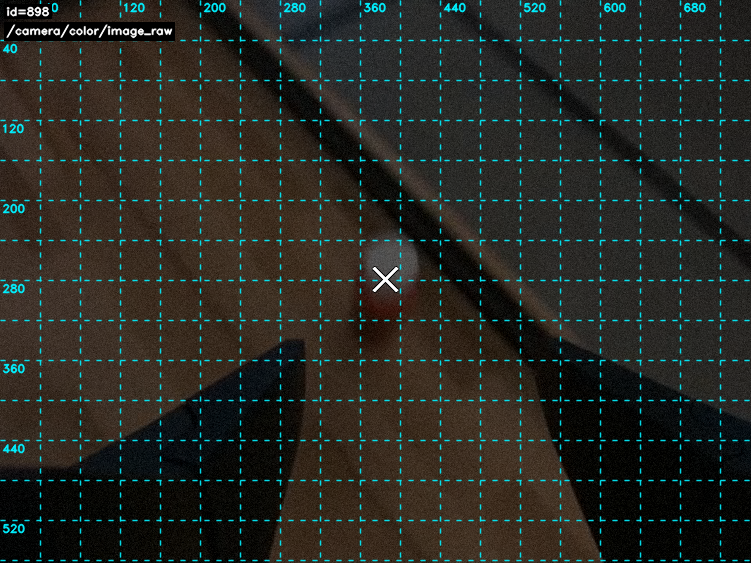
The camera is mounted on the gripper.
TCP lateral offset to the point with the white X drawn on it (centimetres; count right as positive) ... -1.0
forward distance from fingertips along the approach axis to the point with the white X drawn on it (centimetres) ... 13.5
